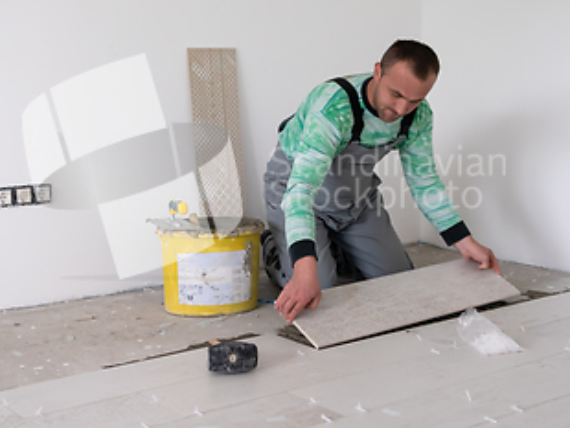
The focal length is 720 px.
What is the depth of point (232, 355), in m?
2.002
